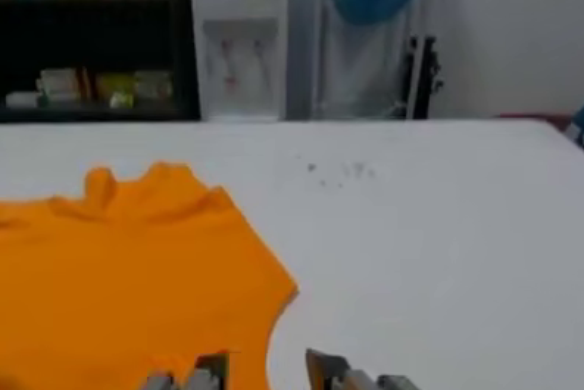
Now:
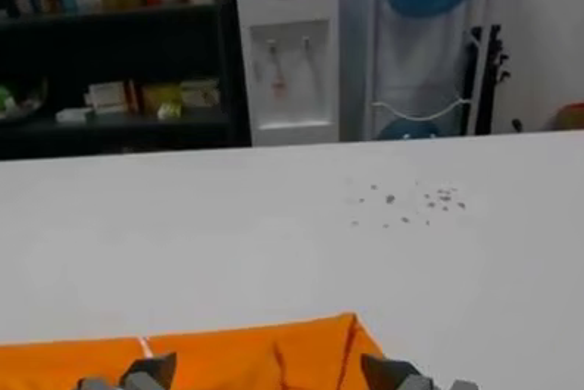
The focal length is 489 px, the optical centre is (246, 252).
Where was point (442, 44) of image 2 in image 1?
[383, 52]
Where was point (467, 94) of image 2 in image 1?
[404, 99]
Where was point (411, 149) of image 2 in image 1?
[336, 130]
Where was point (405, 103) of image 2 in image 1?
[348, 104]
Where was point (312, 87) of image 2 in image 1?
[261, 83]
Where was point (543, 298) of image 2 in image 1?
[428, 244]
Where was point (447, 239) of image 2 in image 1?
[358, 200]
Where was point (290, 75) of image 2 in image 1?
[240, 71]
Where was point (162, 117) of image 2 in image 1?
[114, 105]
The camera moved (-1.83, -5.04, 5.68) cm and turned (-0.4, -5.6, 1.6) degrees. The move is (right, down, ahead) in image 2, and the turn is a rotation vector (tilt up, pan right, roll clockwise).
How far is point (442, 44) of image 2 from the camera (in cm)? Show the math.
Same point in image 1: (383, 52)
Lens distortion: small
Corrected for the turn = (383, 52) rotated by (0.4, 5.6, -1.6) degrees = (431, 37)
Parallax in x = 431 - 442 = -11 px
Pixels from centre = 431 - 246 = 185 px
Depth = (focal length * move right - pixels from centre * move ahead) / parallax = (489 * (-1.83) - 185 * 5.68) / (-11) = (-894.87 - 1050.8) / (-11) = -1945.67 / (-11) = 176.9 cm
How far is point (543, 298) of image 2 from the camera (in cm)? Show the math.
Same point in image 1: (428, 244)
Lens distortion: small
Corrected for the turn = (428, 244) rotated by (0.4, 5.6, -1.6) degrees = (484, 234)
Parallax in y = 234 - 298 = -64 px
Pixels from centre = 234 - 252 = -18 px
Depth = (focal length * move down - pixels from centre * move ahead) / parallax = (489 * (-5.04) - (-18) * 5.68) / (-64) = (-2464.56 - (-102.24)) / (-64) = -2362.32 / (-64) = 36.9 cm
